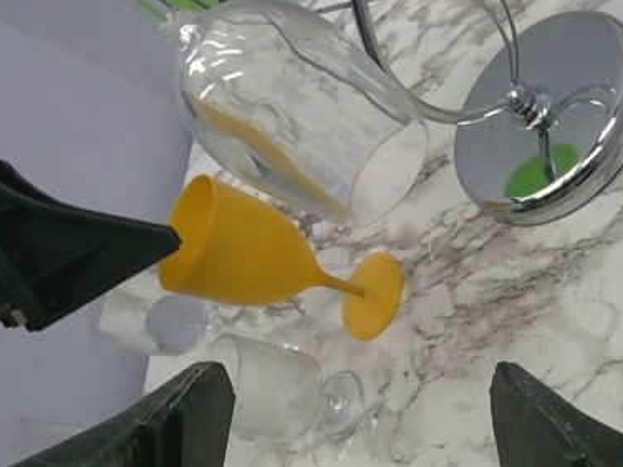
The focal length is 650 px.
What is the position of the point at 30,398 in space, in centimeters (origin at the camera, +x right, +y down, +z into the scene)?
(-35.3, 20.9, 84.2)

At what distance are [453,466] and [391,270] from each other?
0.171 meters

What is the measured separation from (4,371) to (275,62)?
29.01 inches

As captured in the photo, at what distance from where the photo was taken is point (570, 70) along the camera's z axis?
0.404 m

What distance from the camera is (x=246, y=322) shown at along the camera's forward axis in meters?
0.700

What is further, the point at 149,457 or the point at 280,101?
the point at 280,101

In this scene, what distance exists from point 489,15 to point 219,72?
35.6 centimetres

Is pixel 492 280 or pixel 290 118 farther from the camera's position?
pixel 492 280

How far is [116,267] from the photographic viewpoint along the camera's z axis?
0.368 metres

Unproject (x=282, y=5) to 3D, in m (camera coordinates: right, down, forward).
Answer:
(-0.010, -0.083, 0.249)

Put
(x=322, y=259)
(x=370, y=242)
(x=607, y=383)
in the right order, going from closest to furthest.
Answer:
(x=607, y=383), (x=370, y=242), (x=322, y=259)

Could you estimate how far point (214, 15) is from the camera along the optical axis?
0.798 ft

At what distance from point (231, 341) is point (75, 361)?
1.673ft

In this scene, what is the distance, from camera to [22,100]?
959 mm

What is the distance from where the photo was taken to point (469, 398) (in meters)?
0.411

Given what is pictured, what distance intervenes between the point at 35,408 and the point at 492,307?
2.145ft

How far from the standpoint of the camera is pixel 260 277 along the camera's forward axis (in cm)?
44.6

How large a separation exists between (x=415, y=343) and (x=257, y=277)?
0.414 feet

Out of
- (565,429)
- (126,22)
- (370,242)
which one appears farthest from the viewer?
(126,22)

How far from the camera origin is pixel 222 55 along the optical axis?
24.1cm

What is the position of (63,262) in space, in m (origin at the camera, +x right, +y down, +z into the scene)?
(-0.130, 0.016, 0.359)

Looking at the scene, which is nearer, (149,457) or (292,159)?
(149,457)

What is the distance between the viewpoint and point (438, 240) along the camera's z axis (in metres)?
0.488
